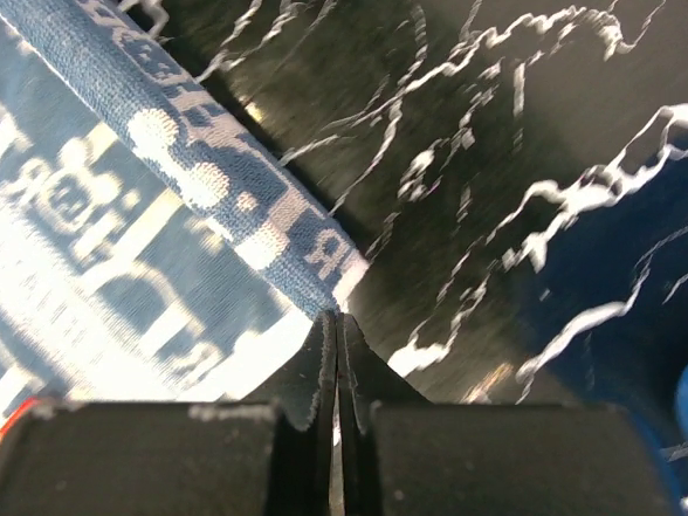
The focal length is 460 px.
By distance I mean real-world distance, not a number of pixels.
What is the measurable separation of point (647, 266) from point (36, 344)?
0.895 feet

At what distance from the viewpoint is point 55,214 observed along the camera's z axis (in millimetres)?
204

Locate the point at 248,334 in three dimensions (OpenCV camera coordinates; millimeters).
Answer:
(-42, 34, 202)

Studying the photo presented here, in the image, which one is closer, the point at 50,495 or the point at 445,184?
the point at 50,495

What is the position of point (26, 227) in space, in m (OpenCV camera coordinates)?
(-0.146, -0.014, 0.207)

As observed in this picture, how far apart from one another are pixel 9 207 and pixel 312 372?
0.19m

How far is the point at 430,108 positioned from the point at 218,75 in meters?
0.09

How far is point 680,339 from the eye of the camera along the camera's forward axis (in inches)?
7.11

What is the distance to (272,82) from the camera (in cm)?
18.8

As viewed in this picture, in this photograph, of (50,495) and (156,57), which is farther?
(156,57)

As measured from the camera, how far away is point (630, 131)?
0.17 m

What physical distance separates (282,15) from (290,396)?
0.16 meters

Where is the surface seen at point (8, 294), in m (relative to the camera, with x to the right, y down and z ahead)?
(-0.163, 0.018, 0.219)

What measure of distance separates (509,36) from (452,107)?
0.03 m

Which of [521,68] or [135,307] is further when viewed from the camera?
[135,307]

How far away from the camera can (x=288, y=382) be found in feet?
0.29

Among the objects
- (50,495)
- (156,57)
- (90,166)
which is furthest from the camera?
(90,166)

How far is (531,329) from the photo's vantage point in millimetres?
188

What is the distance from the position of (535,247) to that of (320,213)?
87mm

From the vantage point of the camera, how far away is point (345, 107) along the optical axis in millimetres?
185

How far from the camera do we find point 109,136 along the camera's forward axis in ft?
0.63

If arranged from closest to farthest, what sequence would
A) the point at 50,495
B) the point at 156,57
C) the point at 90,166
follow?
the point at 50,495
the point at 156,57
the point at 90,166

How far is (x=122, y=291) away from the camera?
20.7 cm
